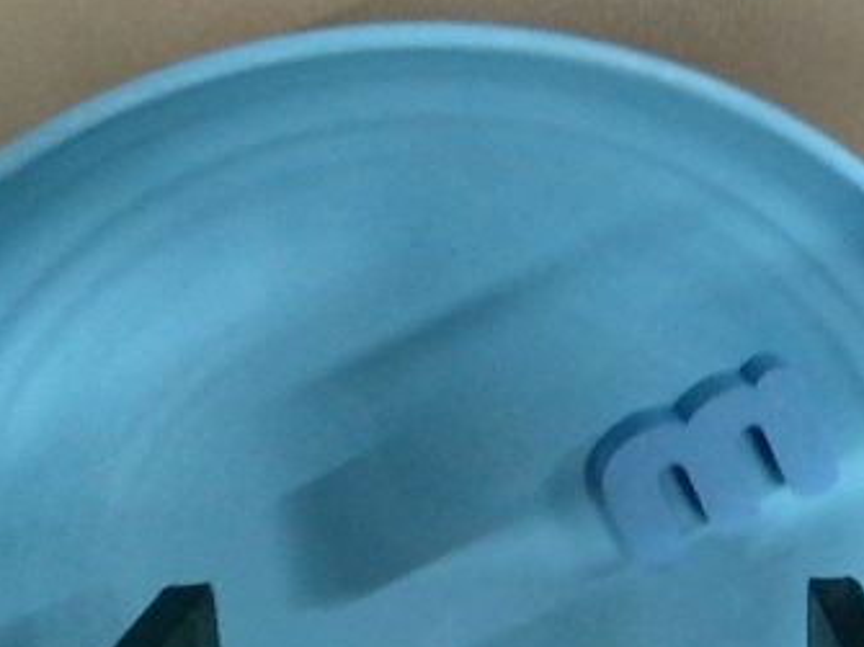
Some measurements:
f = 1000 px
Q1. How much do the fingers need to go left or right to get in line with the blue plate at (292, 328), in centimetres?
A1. Maybe 3.3 centimetres left.

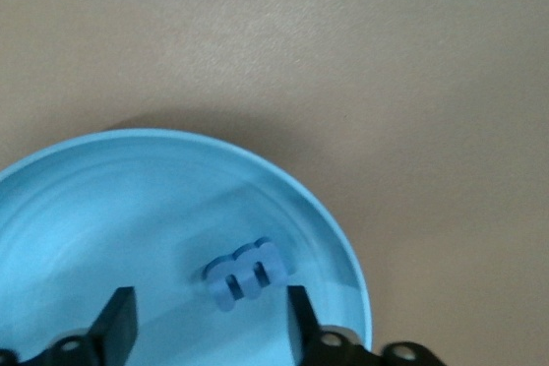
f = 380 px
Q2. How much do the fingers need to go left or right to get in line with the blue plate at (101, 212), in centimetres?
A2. Maybe 5.0 centimetres left.

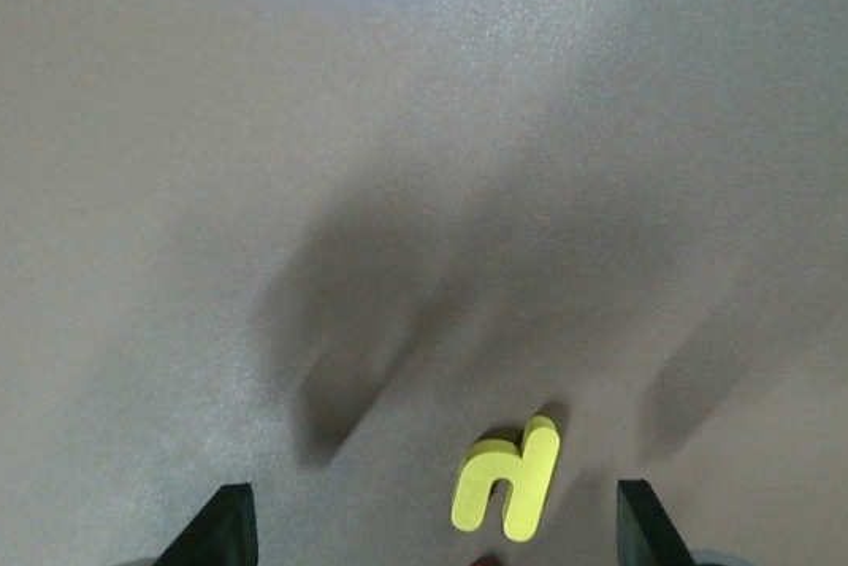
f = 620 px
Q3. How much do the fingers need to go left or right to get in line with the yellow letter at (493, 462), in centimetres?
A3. Maybe 1.5 centimetres right.

